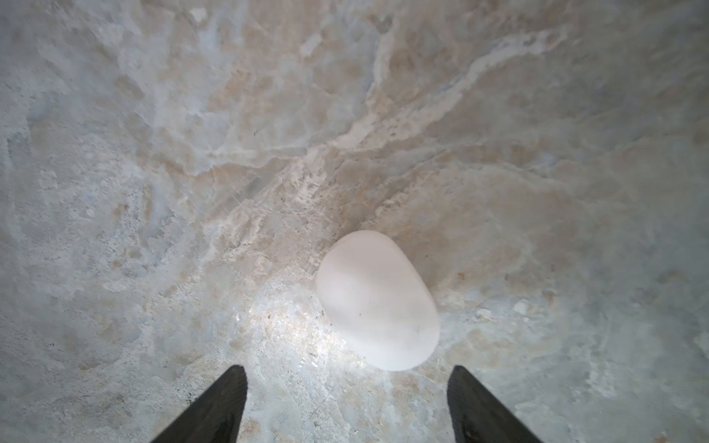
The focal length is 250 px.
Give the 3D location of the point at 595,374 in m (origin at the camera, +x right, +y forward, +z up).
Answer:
(0.121, 0.119, -0.062)

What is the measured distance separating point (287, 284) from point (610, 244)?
150mm

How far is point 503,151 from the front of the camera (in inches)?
4.11

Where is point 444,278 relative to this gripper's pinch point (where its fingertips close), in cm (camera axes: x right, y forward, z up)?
(4.9, 2.6, 3.1)

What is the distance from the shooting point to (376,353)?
129 mm

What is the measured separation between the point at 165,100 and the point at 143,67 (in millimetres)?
17

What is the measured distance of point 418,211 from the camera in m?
0.12

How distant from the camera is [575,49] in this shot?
9.3 centimetres

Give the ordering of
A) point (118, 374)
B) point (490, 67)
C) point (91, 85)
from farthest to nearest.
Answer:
point (118, 374) > point (91, 85) > point (490, 67)

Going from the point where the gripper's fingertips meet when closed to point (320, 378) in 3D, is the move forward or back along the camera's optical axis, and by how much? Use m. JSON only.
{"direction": "forward", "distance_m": 0.052}

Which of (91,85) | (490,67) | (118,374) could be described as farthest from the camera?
(118,374)

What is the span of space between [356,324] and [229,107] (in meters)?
0.12

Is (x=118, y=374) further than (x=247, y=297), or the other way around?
(x=118, y=374)

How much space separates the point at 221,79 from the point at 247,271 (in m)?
0.09

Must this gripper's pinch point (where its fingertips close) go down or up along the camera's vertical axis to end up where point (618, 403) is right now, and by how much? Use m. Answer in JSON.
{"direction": "down", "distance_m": 0.025}

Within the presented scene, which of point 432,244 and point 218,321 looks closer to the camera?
point 432,244

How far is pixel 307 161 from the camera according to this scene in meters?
0.12

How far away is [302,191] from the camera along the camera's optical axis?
0.406ft

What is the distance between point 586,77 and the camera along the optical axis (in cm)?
9.4

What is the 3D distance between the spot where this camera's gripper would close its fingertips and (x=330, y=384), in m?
0.06

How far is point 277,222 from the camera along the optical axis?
130 mm

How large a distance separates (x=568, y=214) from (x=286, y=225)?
0.13m

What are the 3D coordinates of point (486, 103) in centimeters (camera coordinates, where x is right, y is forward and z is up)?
(5.9, 10.2, 5.0)

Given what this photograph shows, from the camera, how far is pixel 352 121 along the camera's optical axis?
11.2 centimetres

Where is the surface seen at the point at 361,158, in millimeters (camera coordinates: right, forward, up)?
(8, 115, 33)

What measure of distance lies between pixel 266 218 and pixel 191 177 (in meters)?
0.05

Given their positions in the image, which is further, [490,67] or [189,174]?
[189,174]
